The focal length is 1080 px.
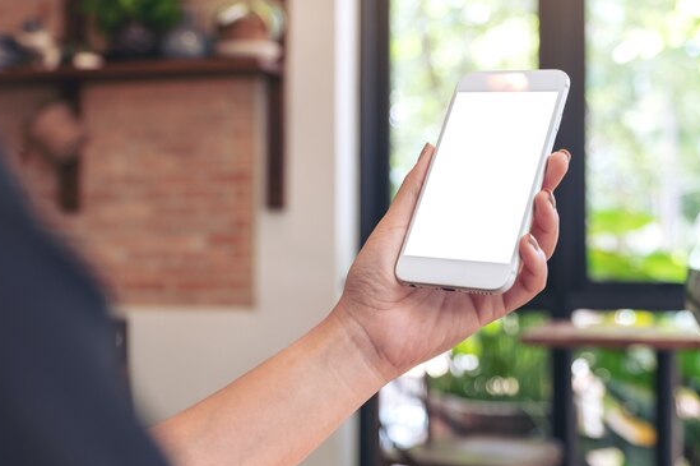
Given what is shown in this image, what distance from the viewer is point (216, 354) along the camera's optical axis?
3.86 m

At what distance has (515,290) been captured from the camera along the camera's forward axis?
3.41 feet

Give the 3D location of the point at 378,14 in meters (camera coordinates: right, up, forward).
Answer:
(0.10, 0.81, 4.03)

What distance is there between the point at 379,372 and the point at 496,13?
304 centimetres

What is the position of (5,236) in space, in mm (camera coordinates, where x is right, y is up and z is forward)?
(-77, -1, 239)

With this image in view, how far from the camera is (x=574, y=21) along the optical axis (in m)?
3.78

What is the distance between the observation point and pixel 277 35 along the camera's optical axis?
3.77m

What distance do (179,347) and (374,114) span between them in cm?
112

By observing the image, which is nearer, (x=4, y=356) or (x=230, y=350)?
(x=4, y=356)

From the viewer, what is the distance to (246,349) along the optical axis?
3.82 m

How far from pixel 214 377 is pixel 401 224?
2.90 m

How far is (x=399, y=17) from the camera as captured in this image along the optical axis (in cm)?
403

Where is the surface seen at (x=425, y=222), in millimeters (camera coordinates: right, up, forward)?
(75, 10, 1082)

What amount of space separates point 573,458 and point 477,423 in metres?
0.47

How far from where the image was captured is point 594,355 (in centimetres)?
381

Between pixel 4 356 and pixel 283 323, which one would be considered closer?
pixel 4 356

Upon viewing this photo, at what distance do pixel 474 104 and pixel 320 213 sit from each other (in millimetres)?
2558

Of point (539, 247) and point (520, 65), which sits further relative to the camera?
point (520, 65)

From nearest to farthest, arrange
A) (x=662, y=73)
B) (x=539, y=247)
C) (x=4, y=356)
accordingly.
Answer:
(x=4, y=356)
(x=539, y=247)
(x=662, y=73)

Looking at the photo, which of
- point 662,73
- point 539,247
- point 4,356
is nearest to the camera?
point 4,356

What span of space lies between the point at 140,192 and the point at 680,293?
1.96m

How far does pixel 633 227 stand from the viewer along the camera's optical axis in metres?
3.75

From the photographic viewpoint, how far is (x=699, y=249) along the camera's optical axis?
371 cm
